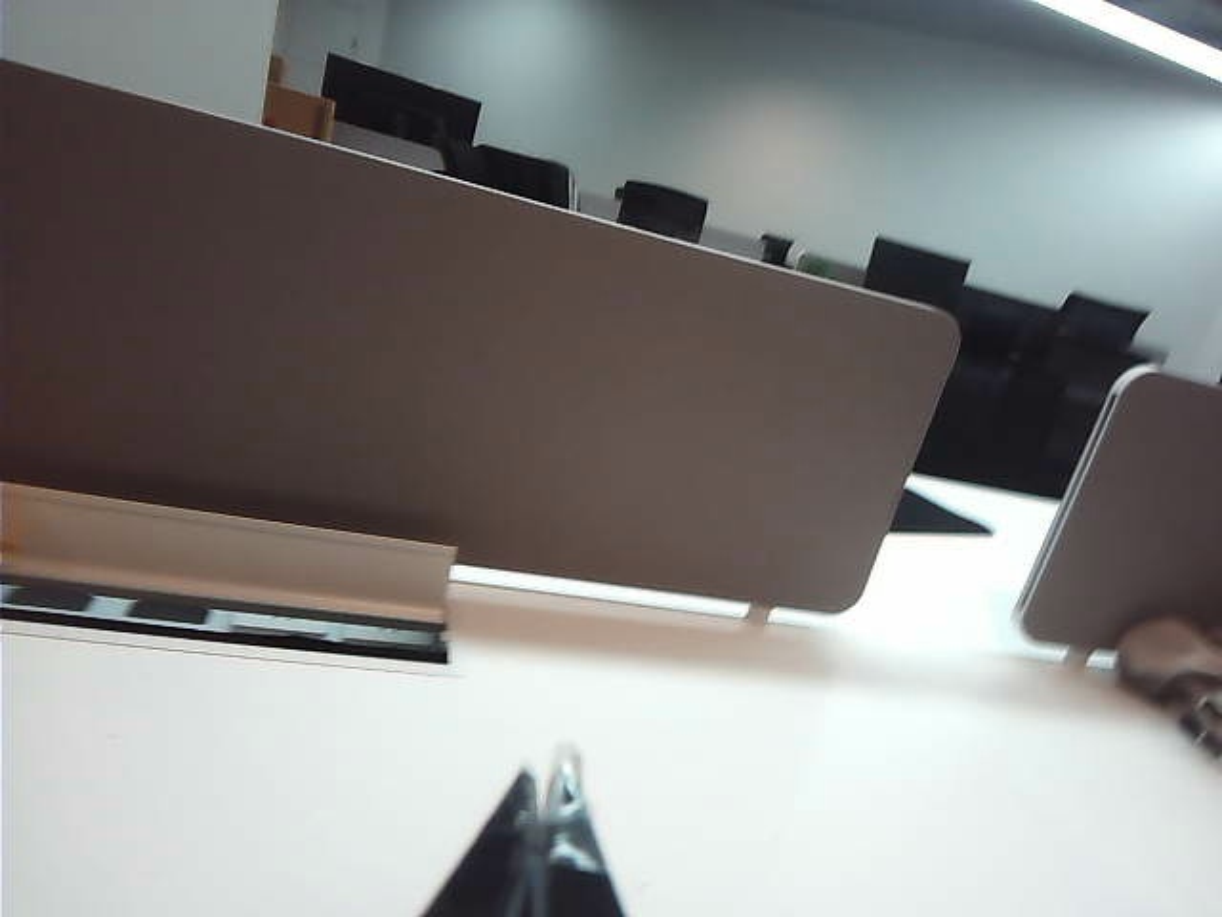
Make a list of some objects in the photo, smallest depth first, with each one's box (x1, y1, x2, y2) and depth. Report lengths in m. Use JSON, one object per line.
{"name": "brown desk divider panel", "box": [0, 63, 957, 609], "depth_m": 0.648}
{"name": "brown desk divider panel", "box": [1018, 367, 1222, 650], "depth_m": 0.925}
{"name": "black office chair", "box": [475, 145, 573, 208], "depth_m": 2.709}
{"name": "black office chair", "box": [617, 181, 708, 243], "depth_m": 3.022}
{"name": "black office chair", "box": [1058, 292, 1149, 353], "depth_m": 3.067}
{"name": "brown object", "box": [263, 82, 336, 141], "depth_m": 3.465}
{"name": "black computer monitor", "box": [321, 53, 481, 145], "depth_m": 3.969}
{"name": "black office chair", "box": [865, 237, 970, 315], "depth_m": 4.013}

